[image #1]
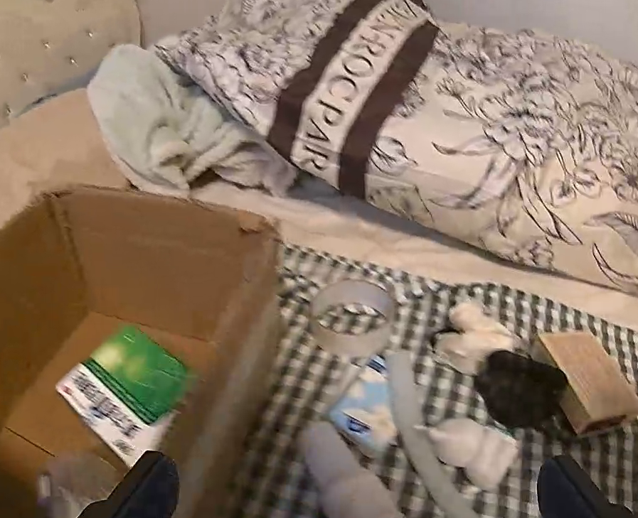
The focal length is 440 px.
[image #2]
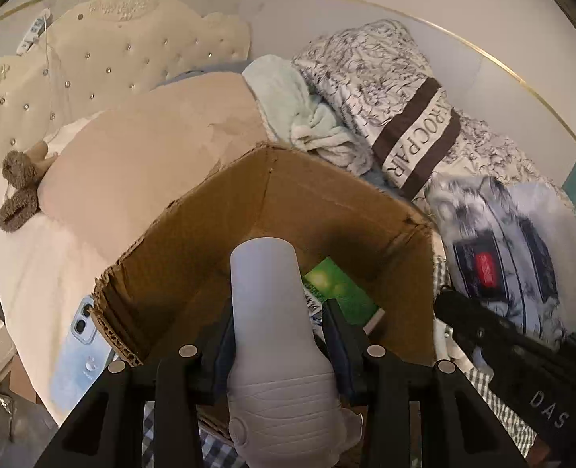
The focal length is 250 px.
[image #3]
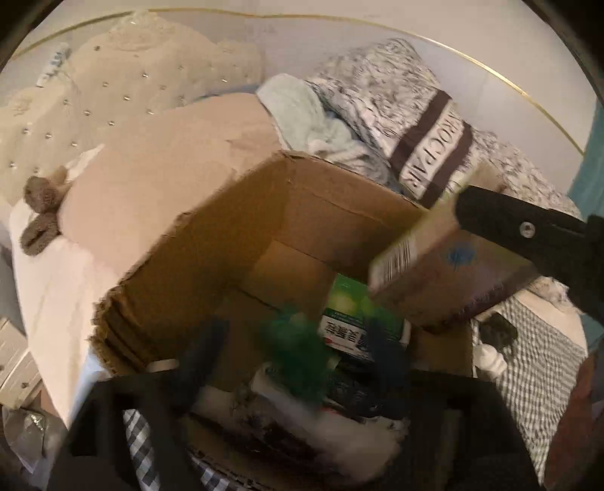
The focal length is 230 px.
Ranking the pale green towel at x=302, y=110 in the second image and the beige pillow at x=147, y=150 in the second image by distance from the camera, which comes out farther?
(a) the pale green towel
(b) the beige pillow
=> (a)
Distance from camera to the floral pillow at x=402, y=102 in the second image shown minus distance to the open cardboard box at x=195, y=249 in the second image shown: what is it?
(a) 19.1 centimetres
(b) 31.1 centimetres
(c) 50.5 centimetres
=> (a)
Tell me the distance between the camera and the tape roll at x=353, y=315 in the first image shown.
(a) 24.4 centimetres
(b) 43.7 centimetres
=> (b)
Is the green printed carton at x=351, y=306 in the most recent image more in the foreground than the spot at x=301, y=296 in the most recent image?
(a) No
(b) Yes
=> (b)
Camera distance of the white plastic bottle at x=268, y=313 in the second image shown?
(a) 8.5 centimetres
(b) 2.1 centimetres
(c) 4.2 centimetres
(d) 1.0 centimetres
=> (a)
